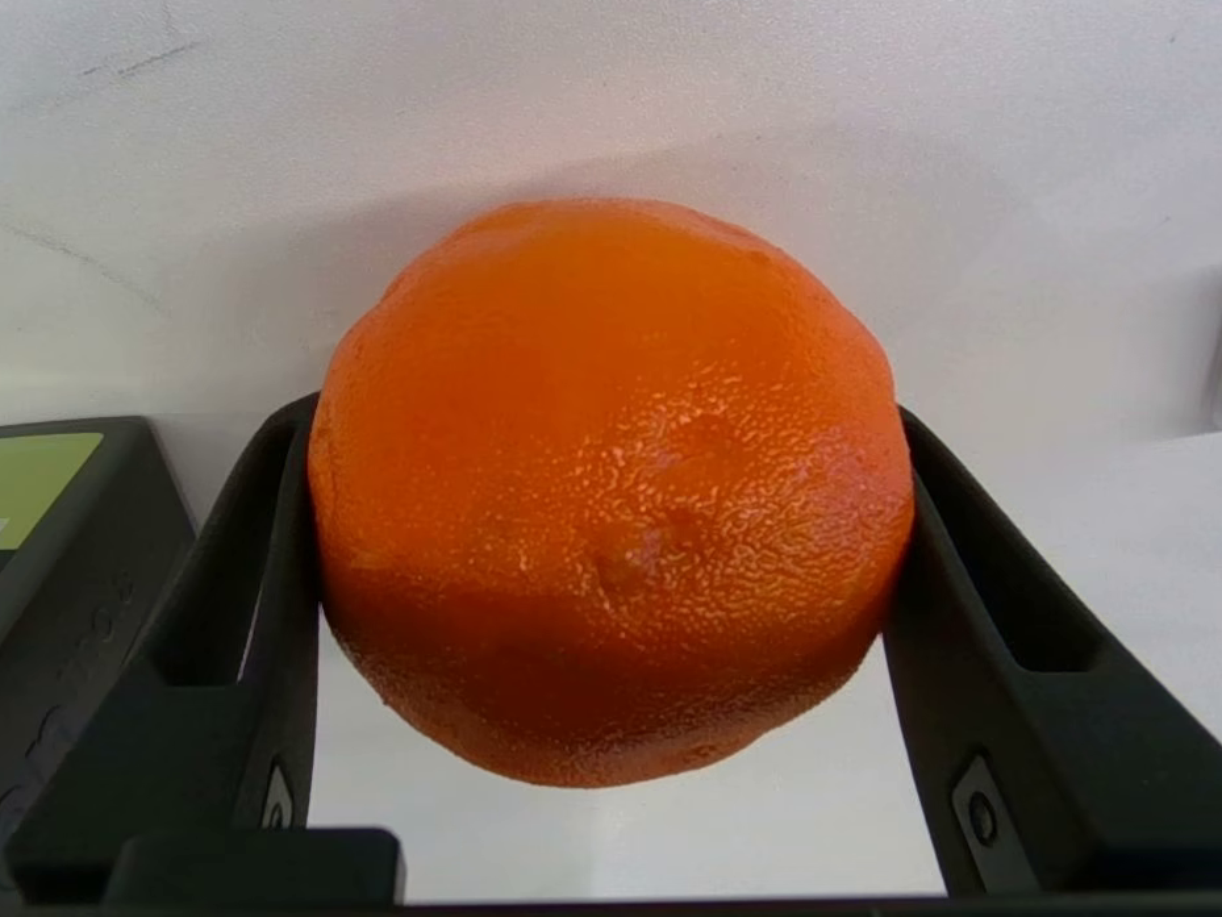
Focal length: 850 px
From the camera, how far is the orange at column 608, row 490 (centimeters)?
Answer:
7.9 centimeters
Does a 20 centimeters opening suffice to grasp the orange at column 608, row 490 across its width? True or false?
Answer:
true
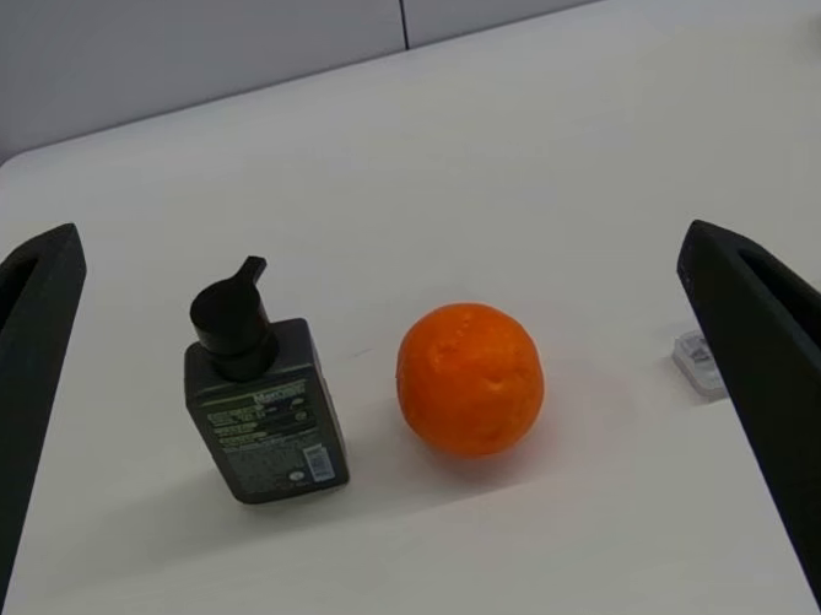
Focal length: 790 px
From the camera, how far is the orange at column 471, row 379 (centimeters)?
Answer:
38.2 centimeters
